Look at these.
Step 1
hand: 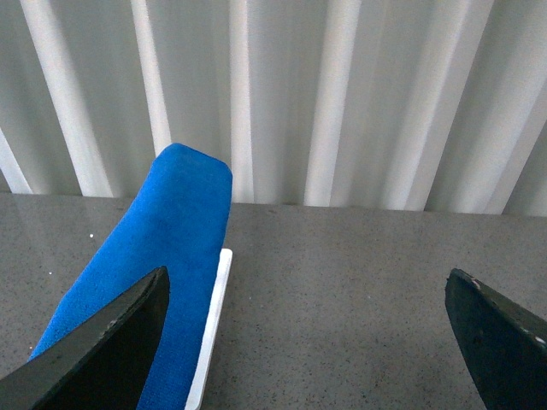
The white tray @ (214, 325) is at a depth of 16.4 inches.
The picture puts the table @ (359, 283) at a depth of 19.7 inches.
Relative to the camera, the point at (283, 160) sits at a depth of 25.8 inches.
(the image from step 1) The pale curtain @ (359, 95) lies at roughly 22.3 inches from the camera.
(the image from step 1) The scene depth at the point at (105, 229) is 23.2 inches.
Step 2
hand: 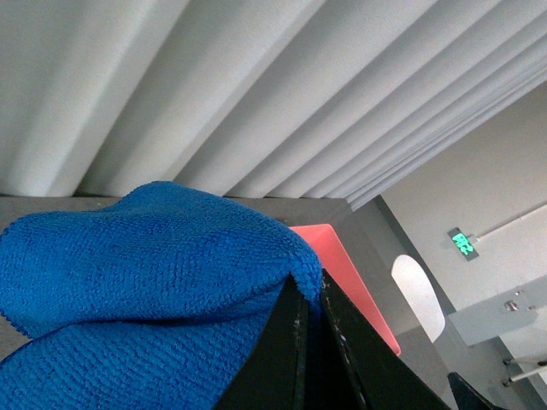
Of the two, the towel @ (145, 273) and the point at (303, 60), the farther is the point at (303, 60).
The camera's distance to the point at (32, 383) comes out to 3.9 inches.
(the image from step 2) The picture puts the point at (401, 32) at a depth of 20.1 inches.
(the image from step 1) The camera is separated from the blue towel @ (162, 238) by 12.6 inches.
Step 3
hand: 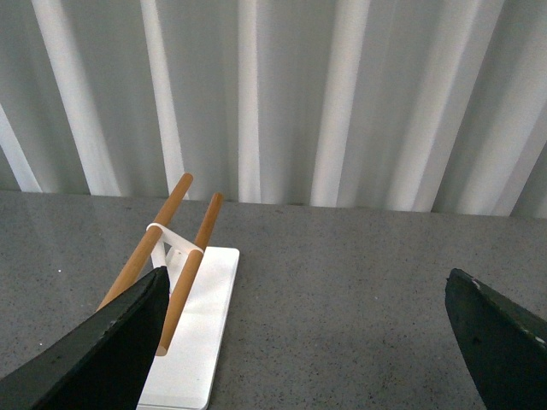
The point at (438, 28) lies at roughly 20.3 inches from the camera.
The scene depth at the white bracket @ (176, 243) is 14.4 inches.
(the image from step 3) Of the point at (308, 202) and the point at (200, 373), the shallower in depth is the point at (200, 373).
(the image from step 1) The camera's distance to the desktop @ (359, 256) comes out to 21.8 inches.
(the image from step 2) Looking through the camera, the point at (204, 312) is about 3.8 inches away.
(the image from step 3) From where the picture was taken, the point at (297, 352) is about 15.6 inches away.
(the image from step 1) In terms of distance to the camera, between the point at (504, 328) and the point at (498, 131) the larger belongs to the point at (498, 131).
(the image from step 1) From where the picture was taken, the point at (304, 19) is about 20.5 inches away.
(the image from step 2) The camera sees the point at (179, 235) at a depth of 4.4 inches.
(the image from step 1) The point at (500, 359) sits 3.1 inches from the camera.
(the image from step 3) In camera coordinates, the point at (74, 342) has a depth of 2.7 inches.
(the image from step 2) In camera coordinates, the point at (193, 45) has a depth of 16.6 inches.
